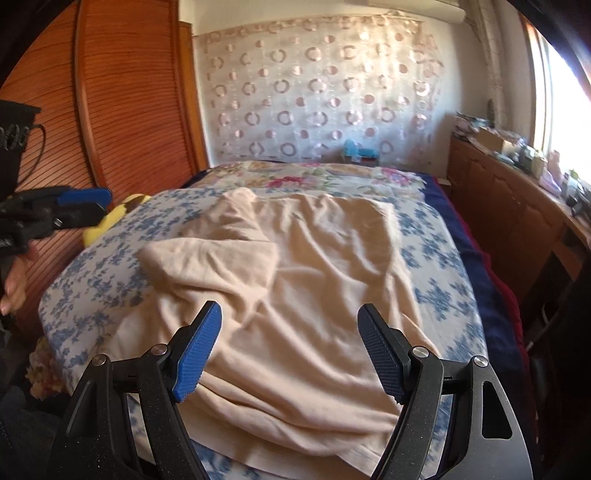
### distance camera the bed seen at (436, 236)
Give it in centimetres. Digits only.
29.5

### Determine whether point (305, 328) is positioned farther from the camera than point (389, 129).
No

### Which has the larger depth value, point (113, 148) or the blue-flowered sheet seen at (436, 295)?
point (113, 148)

